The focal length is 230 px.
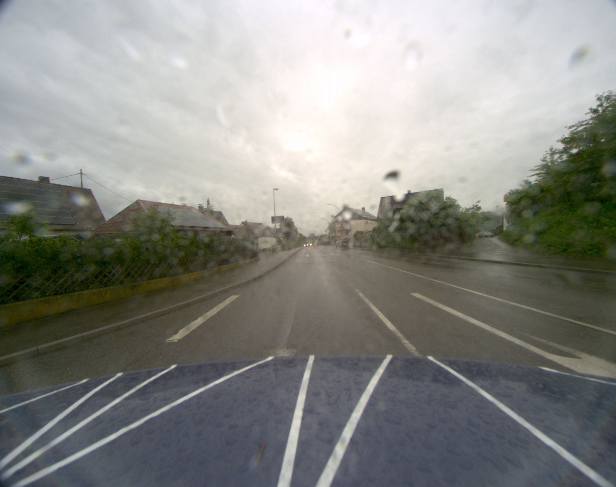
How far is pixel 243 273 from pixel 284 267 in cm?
309

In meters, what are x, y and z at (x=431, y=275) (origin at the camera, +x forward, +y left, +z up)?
(9.35, -5.08, -1.32)

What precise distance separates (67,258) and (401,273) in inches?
438

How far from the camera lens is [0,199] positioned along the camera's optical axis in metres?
19.5

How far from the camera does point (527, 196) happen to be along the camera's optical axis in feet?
69.0

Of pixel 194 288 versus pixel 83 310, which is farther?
pixel 194 288

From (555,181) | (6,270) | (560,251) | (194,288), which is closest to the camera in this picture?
(6,270)

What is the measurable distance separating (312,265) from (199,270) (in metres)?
6.66

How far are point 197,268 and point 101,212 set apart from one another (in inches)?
961

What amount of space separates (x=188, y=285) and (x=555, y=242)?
18.5 m

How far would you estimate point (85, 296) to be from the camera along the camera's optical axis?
582cm

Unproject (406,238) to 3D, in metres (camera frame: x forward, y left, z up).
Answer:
(23.19, -10.06, 0.55)

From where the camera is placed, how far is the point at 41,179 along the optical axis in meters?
23.0

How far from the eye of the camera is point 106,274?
623 centimetres

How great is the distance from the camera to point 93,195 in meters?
26.0

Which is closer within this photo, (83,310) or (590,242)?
(83,310)

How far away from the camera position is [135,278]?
6.89 metres

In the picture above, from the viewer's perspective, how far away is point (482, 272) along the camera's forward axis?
32.0 feet

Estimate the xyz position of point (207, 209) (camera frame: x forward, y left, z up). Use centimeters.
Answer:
(4469, 1939, 649)

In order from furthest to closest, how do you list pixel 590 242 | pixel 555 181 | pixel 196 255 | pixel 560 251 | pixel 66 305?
1. pixel 555 181
2. pixel 560 251
3. pixel 590 242
4. pixel 196 255
5. pixel 66 305

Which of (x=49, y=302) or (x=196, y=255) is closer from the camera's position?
(x=49, y=302)

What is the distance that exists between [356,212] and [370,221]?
6.44 m

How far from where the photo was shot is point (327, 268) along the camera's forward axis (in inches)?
506
